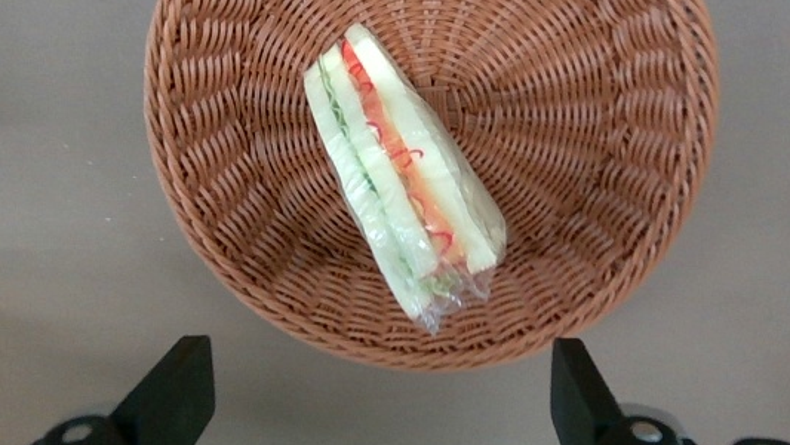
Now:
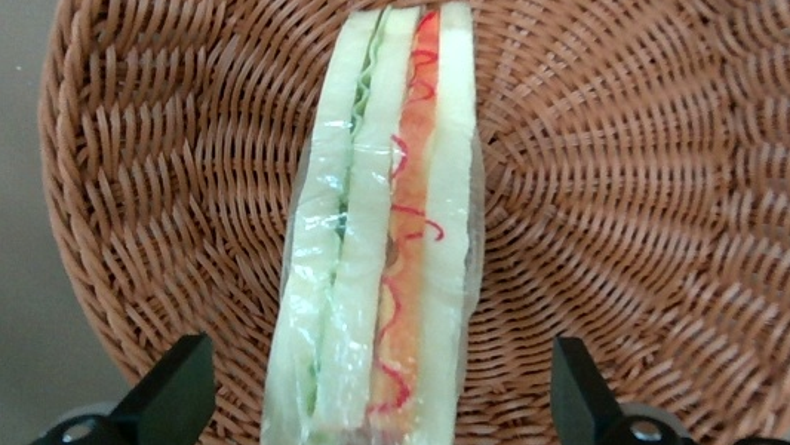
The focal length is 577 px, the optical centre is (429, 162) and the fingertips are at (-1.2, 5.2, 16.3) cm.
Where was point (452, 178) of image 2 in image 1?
[408, 120]
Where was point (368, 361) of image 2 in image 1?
[424, 236]
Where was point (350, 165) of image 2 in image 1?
[356, 153]
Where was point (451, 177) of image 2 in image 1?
[407, 120]
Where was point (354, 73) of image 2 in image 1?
[327, 105]
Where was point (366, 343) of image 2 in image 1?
[417, 228]
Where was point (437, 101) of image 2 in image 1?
[376, 87]
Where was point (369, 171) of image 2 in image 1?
[366, 148]
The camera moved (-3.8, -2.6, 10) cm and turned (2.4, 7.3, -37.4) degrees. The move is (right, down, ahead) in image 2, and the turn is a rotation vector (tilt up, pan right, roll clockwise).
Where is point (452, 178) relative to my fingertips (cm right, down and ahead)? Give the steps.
Same point in image 1: (408, 120)
Lens distortion: small
With the camera's turn undone = (408, 120) rotated by (-2.4, -7.3, 37.4) degrees = (362, 115)
Disparity in x = 362 - 452 = -90 px
Pixels from centre = 362 - 429 = -67 px
Depth = (focal length · move right - pixels from centre · move ahead) / disparity = (577 · (-3.8) - (-67) · 10) / (-90) = (-2192.6 - (-670)) / (-90) = -1522.6 / (-90) = 16.9 cm
Right of the camera = (x - centre x) · depth / focal length = (452 - 429) · 16.9 / 577 = 0.7 cm
Down from the camera = (y - centre y) · depth / focal length = (178 - 162) · 16.9 / 577 = 0.5 cm
Offset = (right, down, depth) - fingertips = (0.7, 0.5, 16.9) - (-1.2, 5.2, 16.3) = (1.9, -4.7, 0.6) cm
Between the fingers? no
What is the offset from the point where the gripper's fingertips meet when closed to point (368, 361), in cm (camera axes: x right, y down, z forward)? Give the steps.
Same point in image 1: (424, 236)
Lens distortion: small
With the camera's turn undone = (424, 236) rotated by (-2.4, -7.3, 37.4) degrees = (302, 218)
Disparity in y = 218 - 361 = -143 px
Pixels from centre = 218 - 162 = 56 px
Depth = (focal length · move down - pixels from centre · move ahead) / disparity = (577 · (-2.6) - 56 · 10) / (-143) = (-1500.2 - 560) / (-143) = -2060.2 / (-143) = 14.4 cm
Right of the camera = (x - centre x) · depth / focal length = (368 - 429) · 14.4 / 577 = -1.5 cm
Down from the camera = (y - centre y) · depth / focal length = (361 - 162) · 14.4 / 577 = 5.0 cm
Offset = (right, down, depth) - fingertips = (-1.5, 5.0, 14.4) - (-1.2, 5.2, 16.3) = (-0.3, -0.2, -1.9) cm
Between the fingers? yes
